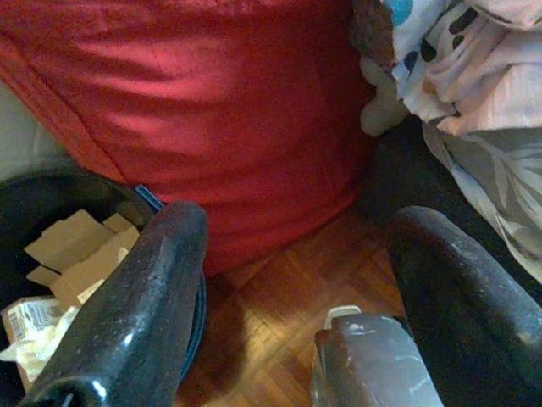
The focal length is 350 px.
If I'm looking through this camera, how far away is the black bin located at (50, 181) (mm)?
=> 420 millimeters
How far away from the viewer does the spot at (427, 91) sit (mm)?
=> 302 millimeters
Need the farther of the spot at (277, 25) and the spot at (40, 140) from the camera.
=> The spot at (40, 140)
